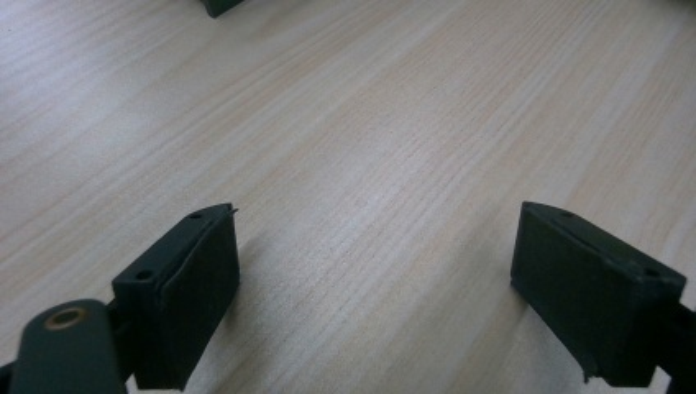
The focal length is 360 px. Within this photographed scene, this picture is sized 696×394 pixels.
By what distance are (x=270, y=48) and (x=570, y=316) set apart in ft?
0.468

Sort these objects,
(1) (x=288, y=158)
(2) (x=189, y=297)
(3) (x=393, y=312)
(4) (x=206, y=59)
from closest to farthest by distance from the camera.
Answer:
(2) (x=189, y=297), (3) (x=393, y=312), (1) (x=288, y=158), (4) (x=206, y=59)

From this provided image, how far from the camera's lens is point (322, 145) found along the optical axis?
0.127 meters

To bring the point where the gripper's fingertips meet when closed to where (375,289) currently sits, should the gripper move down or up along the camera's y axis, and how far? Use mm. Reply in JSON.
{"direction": "down", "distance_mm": 19}

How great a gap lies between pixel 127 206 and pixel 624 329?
13.3 centimetres

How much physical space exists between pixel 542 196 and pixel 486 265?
0.033 m

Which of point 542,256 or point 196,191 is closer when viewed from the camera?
point 542,256

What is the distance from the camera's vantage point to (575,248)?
0.071m

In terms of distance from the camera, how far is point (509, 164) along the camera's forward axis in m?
0.124

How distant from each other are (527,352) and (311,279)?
0.062m

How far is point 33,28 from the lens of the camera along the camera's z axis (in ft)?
0.517

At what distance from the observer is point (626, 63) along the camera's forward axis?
150 mm

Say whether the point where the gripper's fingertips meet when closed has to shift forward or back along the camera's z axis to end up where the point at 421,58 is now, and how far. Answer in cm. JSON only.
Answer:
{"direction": "forward", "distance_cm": 3.6}

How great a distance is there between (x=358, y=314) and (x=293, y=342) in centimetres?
1.9

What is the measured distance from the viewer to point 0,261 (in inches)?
4.16

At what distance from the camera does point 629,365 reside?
0.063m

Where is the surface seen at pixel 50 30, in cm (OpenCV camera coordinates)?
(-13.2, -7.4, 15.7)

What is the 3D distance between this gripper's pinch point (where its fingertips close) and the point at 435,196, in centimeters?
2.1

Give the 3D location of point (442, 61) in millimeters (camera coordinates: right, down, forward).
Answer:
(40, -57, 149)

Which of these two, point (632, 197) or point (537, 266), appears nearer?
point (537, 266)

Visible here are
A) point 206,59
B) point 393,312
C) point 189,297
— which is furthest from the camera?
point 206,59

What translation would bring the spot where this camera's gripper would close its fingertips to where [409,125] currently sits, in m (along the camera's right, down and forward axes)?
(0.013, -0.034, 0.019)

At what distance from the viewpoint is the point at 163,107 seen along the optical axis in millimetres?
136

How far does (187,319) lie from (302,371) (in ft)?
0.133

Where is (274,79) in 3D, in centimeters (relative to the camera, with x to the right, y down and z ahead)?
(-2.9, -4.7, 14.3)

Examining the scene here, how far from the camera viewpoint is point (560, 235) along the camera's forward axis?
0.245 ft

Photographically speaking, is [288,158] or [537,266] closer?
[537,266]
